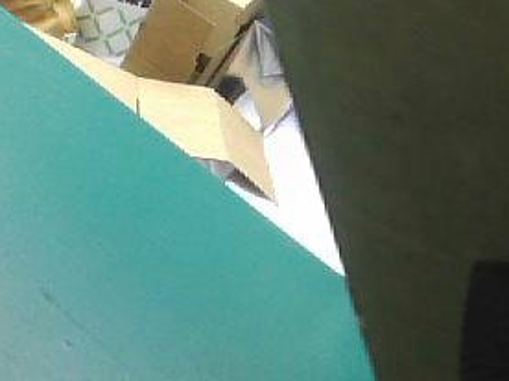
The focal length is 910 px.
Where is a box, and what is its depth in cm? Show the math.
Position in the image: (198, 17)
Edges: (155, 2), (233, 45)
Size in the image = √((233 − 155)² + (45 − 2)²) = 89 px
Real size ≈ 13.2 cm
Distance from the camera = focal length × real size ÷ size in the image = 910 × 13.2 ÷ 89 = 135.0 cm
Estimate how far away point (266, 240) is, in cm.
82.1
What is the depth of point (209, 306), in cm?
67.7
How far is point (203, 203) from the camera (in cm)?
80.8
